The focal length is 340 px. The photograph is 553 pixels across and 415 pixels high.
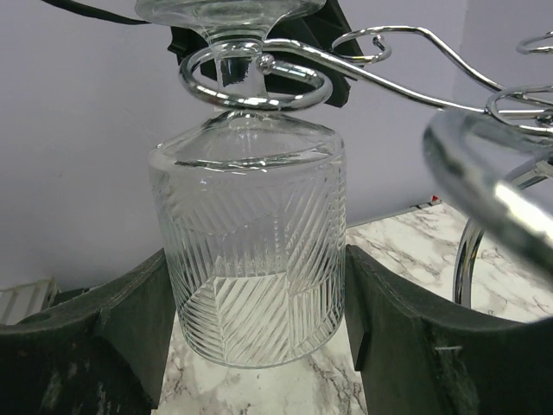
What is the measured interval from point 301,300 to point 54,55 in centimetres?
46.2

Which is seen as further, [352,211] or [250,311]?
[352,211]

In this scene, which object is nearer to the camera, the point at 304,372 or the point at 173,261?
the point at 173,261

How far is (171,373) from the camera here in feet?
1.269

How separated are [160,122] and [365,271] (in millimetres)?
439

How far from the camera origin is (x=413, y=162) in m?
0.682

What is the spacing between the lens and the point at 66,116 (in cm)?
43.8

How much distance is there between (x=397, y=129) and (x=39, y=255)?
25.21 inches

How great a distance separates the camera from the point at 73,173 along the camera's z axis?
47.3cm

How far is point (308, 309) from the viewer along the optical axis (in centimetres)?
10.8

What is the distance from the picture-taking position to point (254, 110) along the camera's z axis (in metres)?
0.097

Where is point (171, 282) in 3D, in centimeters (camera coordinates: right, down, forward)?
(-3.8, 2.6, 12.1)

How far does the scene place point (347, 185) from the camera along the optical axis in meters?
0.647

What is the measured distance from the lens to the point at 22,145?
437 millimetres

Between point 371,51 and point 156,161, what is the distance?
535mm

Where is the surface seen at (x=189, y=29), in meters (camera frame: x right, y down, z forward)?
(-0.049, -0.098, 0.182)

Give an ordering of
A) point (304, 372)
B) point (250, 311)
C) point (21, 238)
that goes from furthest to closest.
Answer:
1. point (21, 238)
2. point (304, 372)
3. point (250, 311)

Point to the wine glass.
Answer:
(251, 251)
